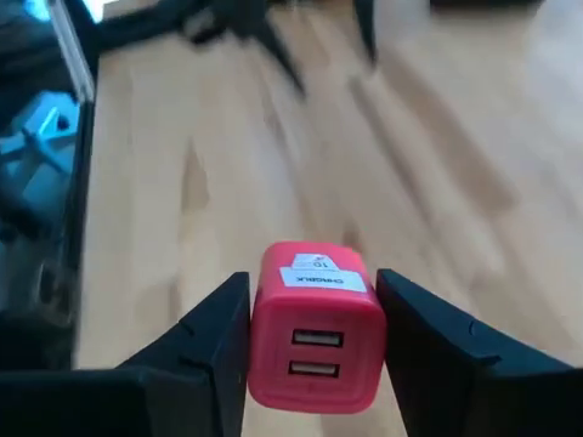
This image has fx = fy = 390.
Please verify whether the lens is less than 2 cm from the point at (x=103, y=397). Reply YES or NO.
Answer:
NO.
Please verify whether the lens is less than 30 cm from the point at (x=130, y=41). Reply YES or NO.
Answer:
NO.
Please verify whether the lens is less than 70 cm from the point at (x=164, y=327). Reply YES or NO.
Answer:
YES.
Please verify whether the lens is less than 17 cm from the point at (x=236, y=363). Reply YES or NO.
Answer:
YES.
